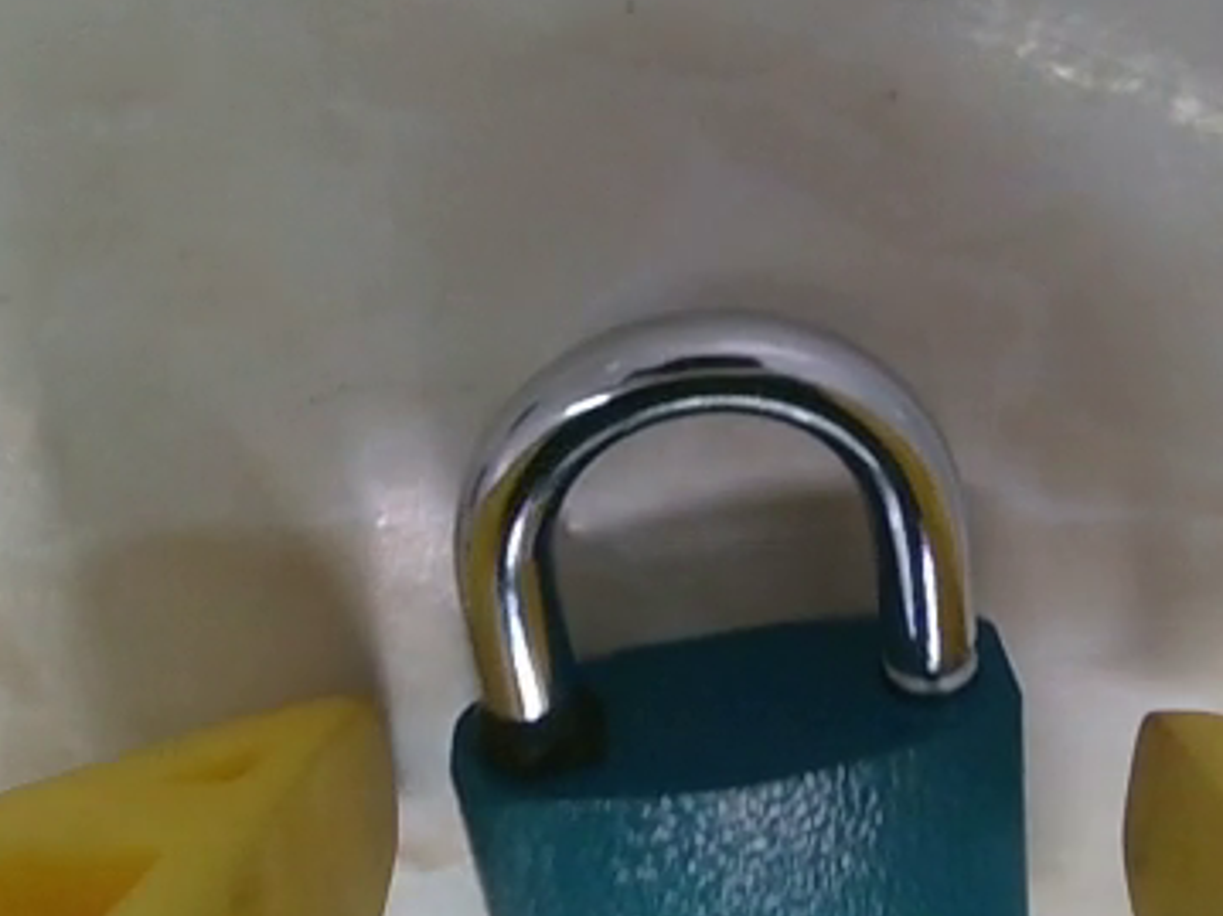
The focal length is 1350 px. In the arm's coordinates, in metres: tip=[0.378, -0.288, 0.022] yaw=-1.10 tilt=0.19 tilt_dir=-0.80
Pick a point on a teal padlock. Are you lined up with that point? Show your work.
Teal padlock: pixel (740, 904)
Spot straight below the gripper: (762, 772)
Gap right in the image ≈ -0.003 m
Gap up in the image ≈ -0.002 m
Image right, in the arm's axes = (cos(yaw), sin(yaw)) = (cos(-1.10), sin(-1.10)) = (0.454, -0.891)
Image up, in the arm's axes = (-sin(yaw), cos(yaw)) = (0.891, 0.454)
Move = gap right · image right + gap up · image up = -0.003 · (0.454, -0.891) + (-0.002) · (0.891, 0.454) = (-0.003, 0.002) m
Target = tip + move = (0.378, -0.288) + (-0.003, 0.002) = (0.375, -0.286) m
Distance to move = √((-0.003)² + 0.002²) = 0.004 m
Lined up (within 0.02 m)? 0.004 < 0.02, so yes
